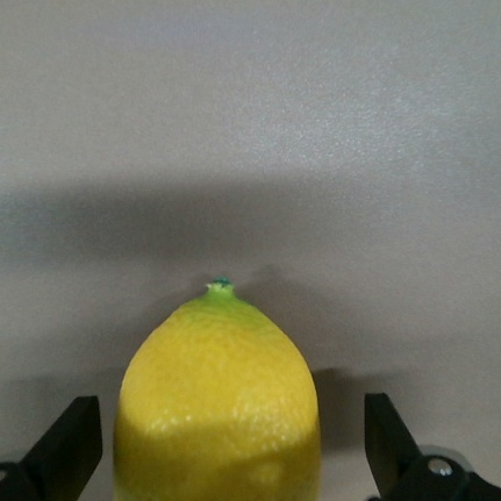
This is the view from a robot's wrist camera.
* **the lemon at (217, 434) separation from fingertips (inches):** 2
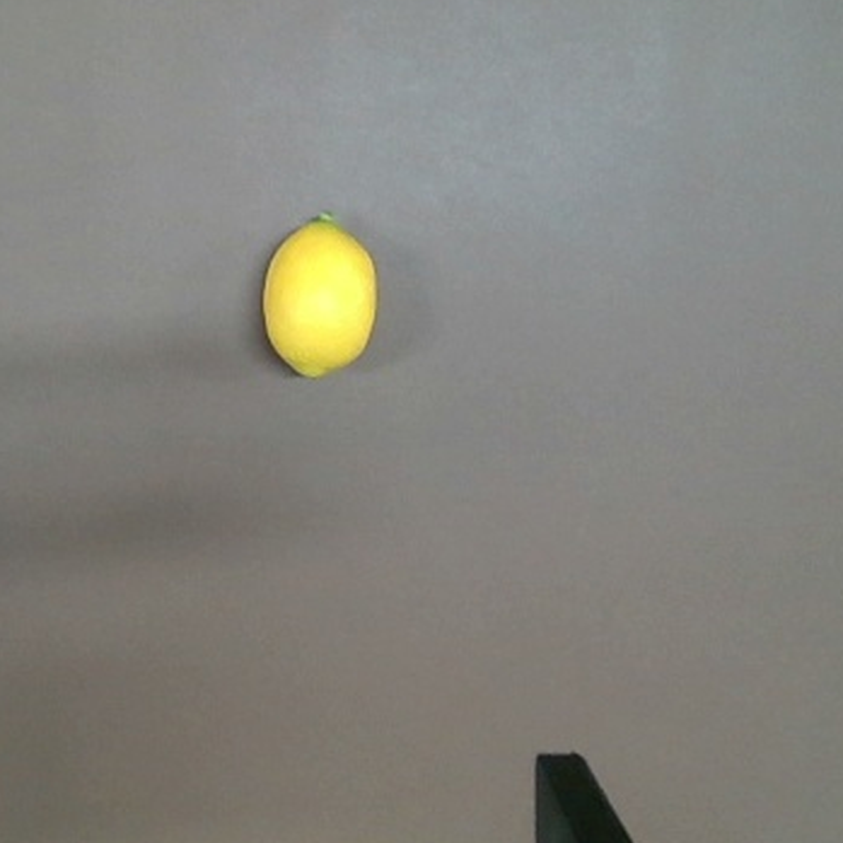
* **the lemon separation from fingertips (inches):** 15
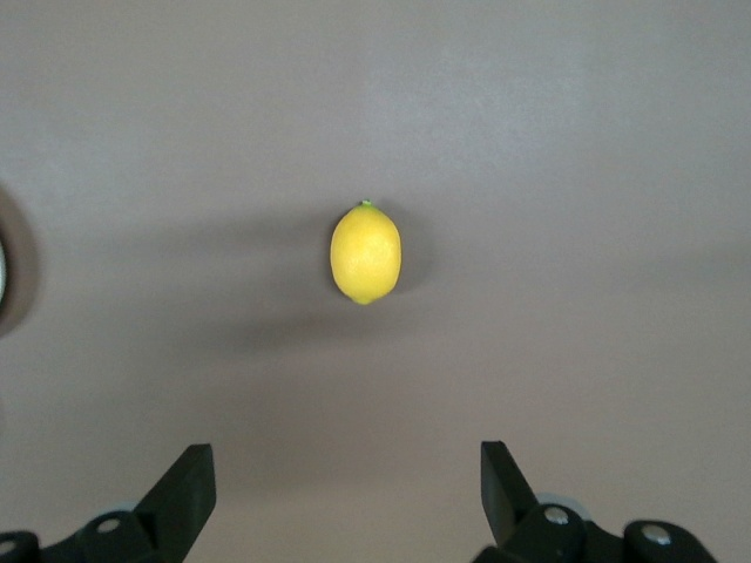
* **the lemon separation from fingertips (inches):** 10
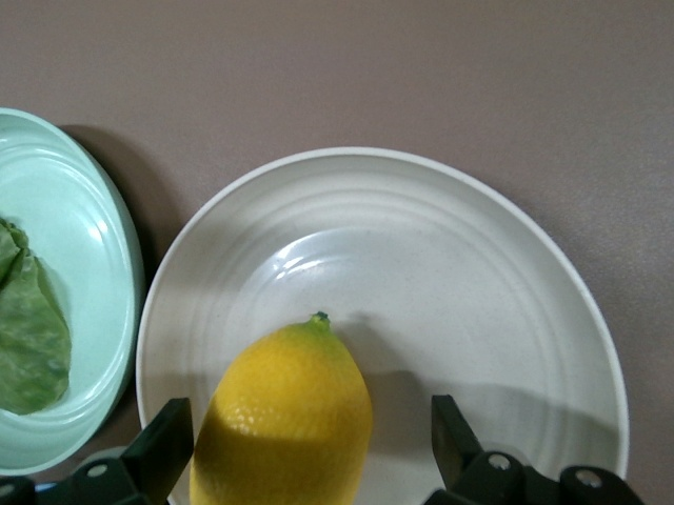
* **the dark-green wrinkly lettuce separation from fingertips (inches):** 7
